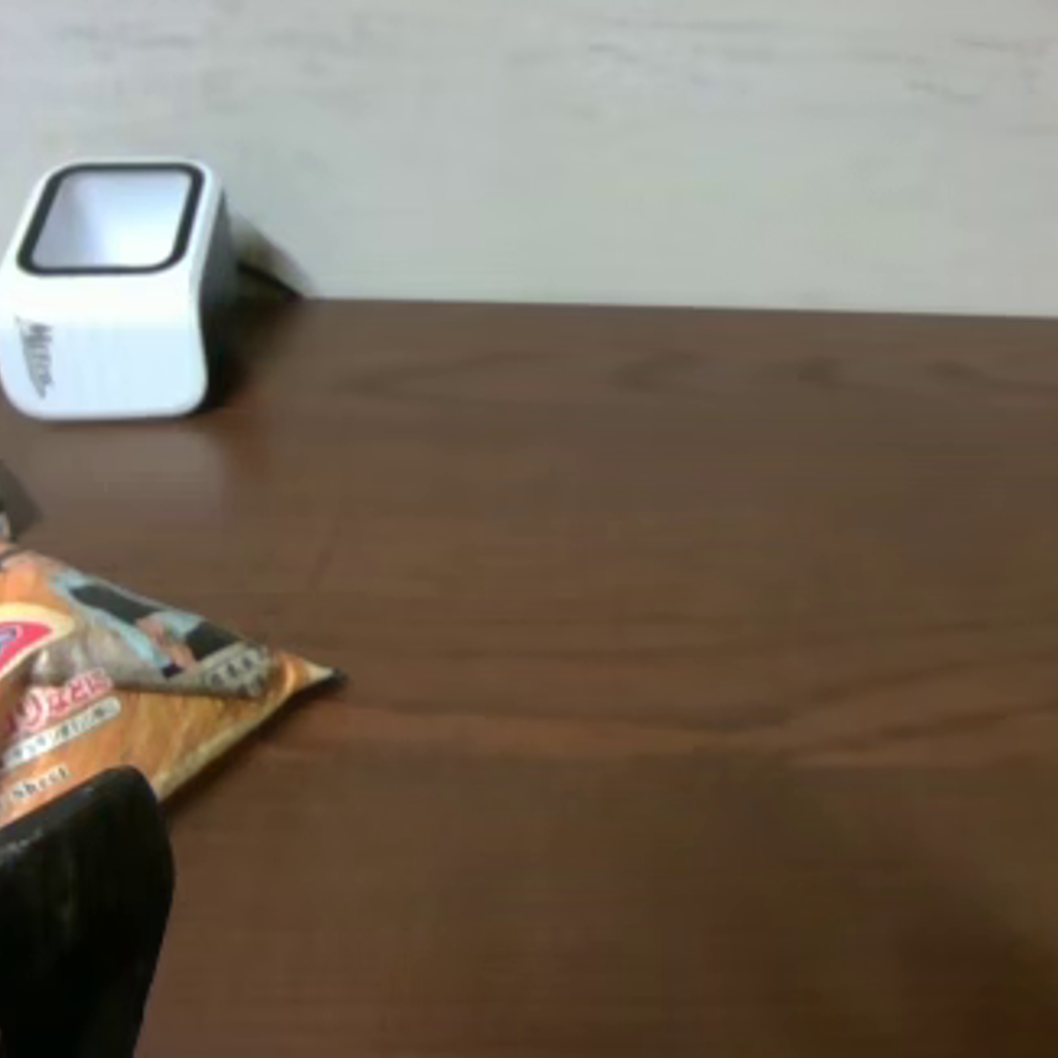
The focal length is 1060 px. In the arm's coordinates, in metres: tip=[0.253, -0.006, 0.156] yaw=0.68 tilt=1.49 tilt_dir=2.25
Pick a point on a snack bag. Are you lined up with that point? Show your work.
Snack bag: at (24, 682)
Going straight down, the gripper lands: below the picture
Error right in the picture ≈ -0.173 m
Error up in the picture ≈ 0.149 m
Picture right, in the arm's axes = (cos(yaw), sin(yaw)) = (cos(0.68), sin(0.68)) = (0.778, 0.629)
Picture up, in the arm's axes = (-sin(yaw), cos(yaw)) = (-0.629, 0.778)
Move = error right × picture right + error up × picture up = -0.173 × (0.778, 0.629) + 0.149 × (-0.629, 0.778) = (-0.228, 0.007) m
New position = tip + move = (0.253, -0.006) + (-0.228, 0.007) = (0.025, 0.001) m
Length of the move = √((-0.228)² + 0.007²) = 0.228 m
Lined up (within 0.02 m)? 0.228 ≥ 0.02, so no
